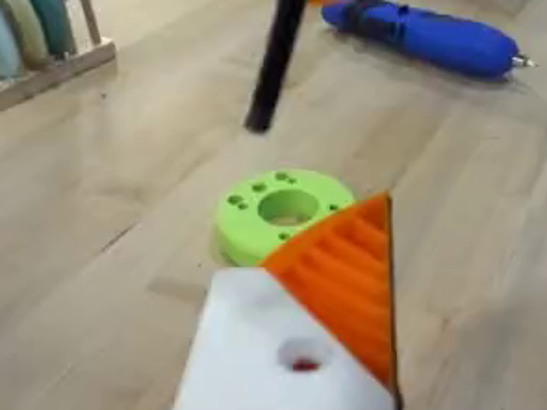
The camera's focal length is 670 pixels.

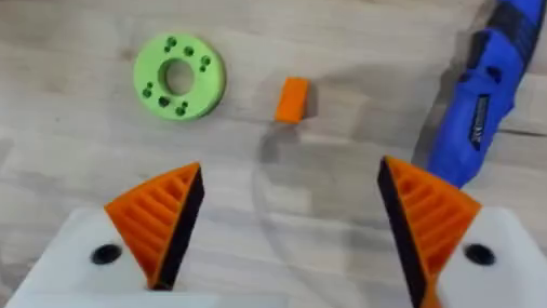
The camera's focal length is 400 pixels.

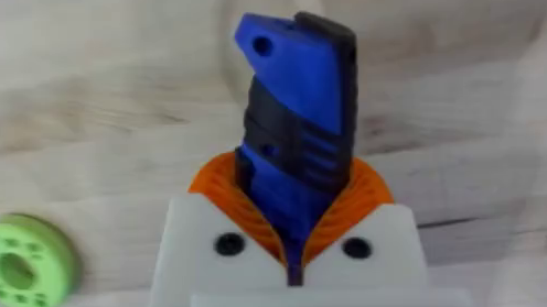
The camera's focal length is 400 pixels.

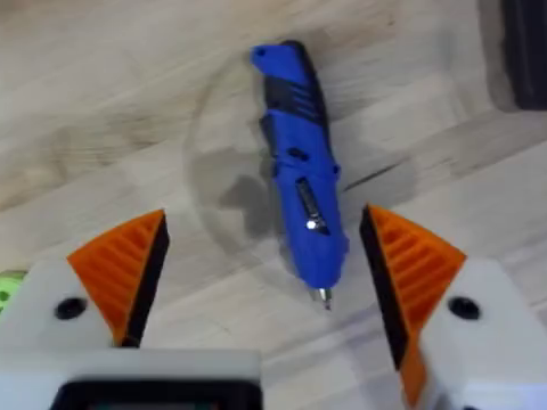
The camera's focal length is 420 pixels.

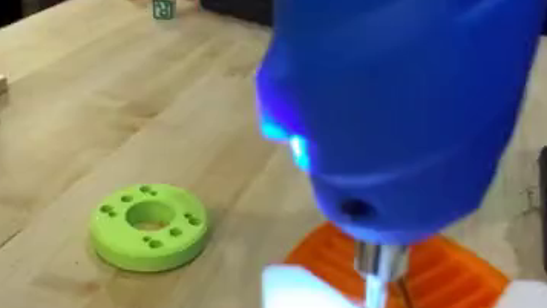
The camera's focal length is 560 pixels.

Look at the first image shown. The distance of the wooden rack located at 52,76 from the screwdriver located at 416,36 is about 0.317 m.
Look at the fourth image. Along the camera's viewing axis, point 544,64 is 0.315 m out.
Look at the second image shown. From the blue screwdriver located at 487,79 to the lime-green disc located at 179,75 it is 0.295 m.
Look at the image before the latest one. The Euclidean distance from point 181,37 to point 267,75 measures 0.086 m.
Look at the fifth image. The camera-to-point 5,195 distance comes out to 0.453 m.
